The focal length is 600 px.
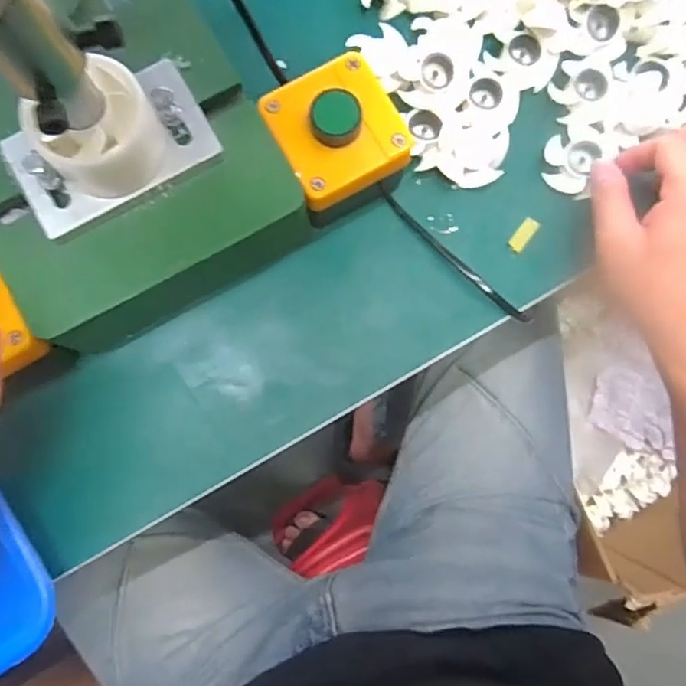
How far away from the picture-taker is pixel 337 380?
36.8cm

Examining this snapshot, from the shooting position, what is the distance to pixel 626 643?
687 mm

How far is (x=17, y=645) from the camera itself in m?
0.315

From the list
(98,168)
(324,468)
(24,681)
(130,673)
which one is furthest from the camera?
(324,468)

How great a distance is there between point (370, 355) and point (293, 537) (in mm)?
613

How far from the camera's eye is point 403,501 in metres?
0.554

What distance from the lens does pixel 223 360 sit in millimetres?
367

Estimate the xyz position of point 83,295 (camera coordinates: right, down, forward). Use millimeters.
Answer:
(-133, -25, 307)

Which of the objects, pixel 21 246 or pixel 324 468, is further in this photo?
pixel 324 468

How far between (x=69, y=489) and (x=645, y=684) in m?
0.659

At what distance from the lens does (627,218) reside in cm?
33.9

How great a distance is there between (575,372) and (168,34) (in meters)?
0.813

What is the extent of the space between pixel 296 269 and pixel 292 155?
0.236ft

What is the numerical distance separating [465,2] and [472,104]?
6.8cm

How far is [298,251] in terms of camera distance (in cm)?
37.4

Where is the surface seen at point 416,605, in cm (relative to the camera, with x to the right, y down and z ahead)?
(5.9, 20.9, 47.3)

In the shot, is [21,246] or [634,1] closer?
[21,246]

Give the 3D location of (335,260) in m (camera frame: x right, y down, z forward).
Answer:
(-0.005, -0.052, 0.377)

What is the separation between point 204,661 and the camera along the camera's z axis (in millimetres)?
493

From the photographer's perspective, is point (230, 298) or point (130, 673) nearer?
point (230, 298)

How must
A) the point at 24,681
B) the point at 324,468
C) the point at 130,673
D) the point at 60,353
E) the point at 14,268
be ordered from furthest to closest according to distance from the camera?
the point at 324,468
the point at 24,681
the point at 130,673
the point at 60,353
the point at 14,268

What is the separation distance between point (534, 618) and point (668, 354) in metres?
0.255

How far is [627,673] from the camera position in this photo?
680 millimetres
